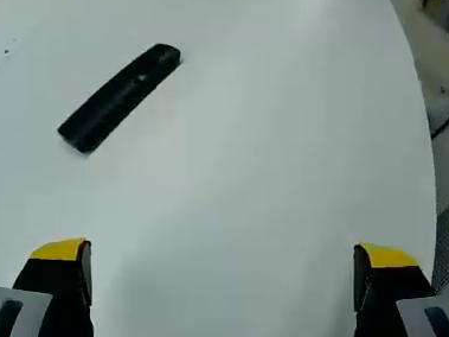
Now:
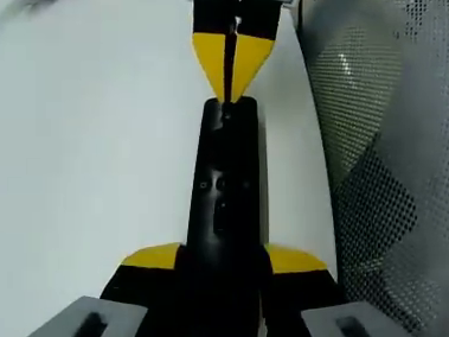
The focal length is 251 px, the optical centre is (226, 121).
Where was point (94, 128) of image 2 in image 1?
[296, 136]
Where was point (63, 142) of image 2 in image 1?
[265, 137]
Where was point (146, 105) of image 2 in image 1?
[338, 133]
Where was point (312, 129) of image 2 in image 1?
[432, 193]
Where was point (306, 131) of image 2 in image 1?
[429, 192]
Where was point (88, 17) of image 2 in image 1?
[260, 17]
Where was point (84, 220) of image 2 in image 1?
[290, 213]
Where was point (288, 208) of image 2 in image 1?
[415, 239]
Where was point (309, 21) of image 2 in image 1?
[438, 110]
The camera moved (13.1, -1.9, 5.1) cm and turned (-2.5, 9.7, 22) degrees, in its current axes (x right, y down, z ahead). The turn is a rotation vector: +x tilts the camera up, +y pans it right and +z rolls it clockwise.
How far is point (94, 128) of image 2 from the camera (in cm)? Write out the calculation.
In image 1: (296, 136)
Lens distortion: too large to triangulate
Depth by eye ≈ 18.0 cm
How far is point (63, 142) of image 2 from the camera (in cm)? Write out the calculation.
In image 1: (265, 137)
Lens distortion: too large to triangulate
Depth by eye ≈ 17.2 cm
